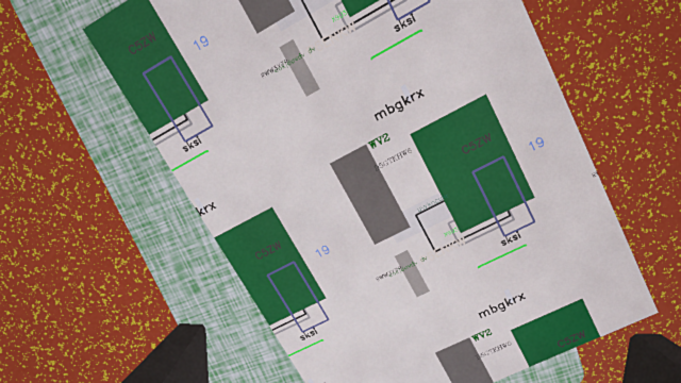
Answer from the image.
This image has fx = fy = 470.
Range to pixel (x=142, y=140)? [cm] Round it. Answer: 27
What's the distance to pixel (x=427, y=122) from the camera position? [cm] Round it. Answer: 26
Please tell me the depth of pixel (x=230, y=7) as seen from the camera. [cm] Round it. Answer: 25
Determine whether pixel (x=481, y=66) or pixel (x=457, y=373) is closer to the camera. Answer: pixel (x=481, y=66)
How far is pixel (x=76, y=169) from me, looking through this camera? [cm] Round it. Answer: 27
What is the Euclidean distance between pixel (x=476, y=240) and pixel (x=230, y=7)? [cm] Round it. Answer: 19
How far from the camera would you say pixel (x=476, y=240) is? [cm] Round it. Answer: 27
